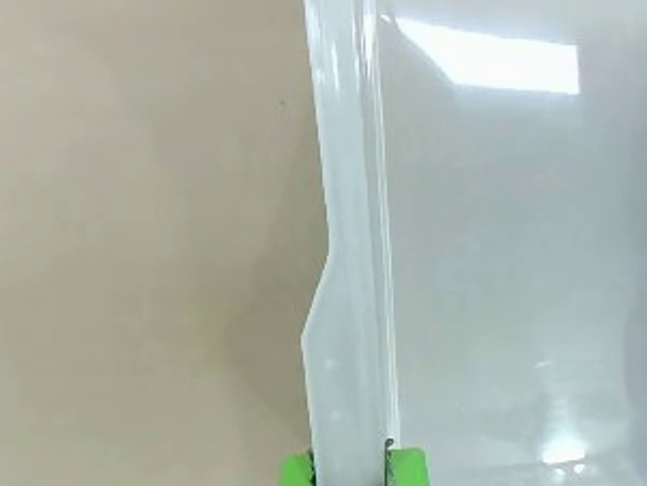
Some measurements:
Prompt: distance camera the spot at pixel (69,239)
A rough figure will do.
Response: 23 centimeters

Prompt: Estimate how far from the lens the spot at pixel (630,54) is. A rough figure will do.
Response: 19 centimeters

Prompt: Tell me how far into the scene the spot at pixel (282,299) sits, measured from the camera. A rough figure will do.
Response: 23 centimeters

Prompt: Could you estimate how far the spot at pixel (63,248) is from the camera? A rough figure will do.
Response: 23 centimeters

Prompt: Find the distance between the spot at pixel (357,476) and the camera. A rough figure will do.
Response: 14 centimeters

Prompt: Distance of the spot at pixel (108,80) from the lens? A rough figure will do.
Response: 22 centimeters

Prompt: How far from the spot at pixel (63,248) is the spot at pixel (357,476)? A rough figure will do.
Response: 14 centimeters

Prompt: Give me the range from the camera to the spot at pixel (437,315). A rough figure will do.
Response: 22 centimeters

